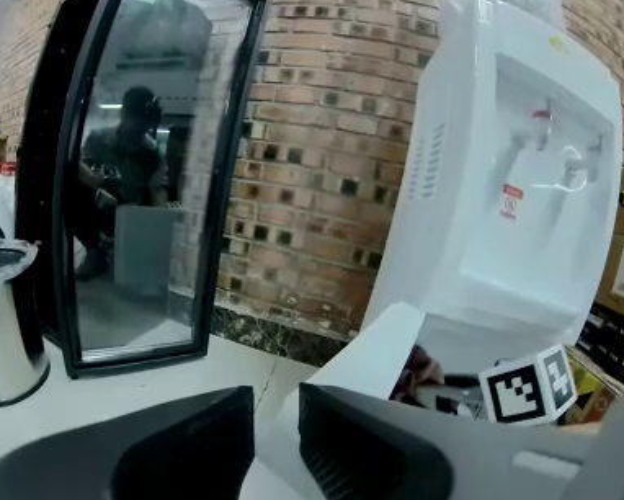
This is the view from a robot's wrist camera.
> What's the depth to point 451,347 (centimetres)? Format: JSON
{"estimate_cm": 32.4}
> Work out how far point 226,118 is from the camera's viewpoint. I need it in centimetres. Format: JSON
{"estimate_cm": 52.4}
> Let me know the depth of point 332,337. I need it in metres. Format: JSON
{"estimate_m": 0.739}
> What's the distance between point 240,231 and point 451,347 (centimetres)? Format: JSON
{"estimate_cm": 61.9}
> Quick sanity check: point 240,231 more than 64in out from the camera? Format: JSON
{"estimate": false}
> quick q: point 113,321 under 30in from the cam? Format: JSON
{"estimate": true}
